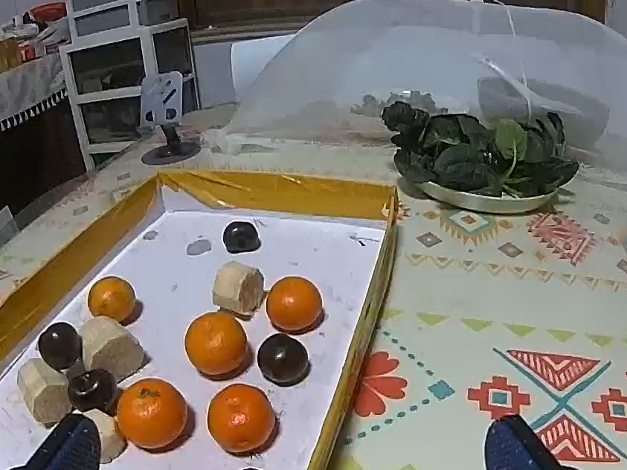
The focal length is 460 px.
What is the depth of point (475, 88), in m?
0.57
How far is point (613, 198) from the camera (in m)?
0.43
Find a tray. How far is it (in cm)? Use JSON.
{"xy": [328, 231], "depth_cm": 38.5}
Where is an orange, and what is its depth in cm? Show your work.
Location: (242, 419)
Opposite edges: (224, 387), (255, 449)
Apparent size = √((255 − 224)² + (449 − 387)²) = 69 px
True size ≈ 3.3 cm
Depth = focal length × true size / apparent size = 460 × 3.3 / 69 = 22.0 cm
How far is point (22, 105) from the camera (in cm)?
125.6
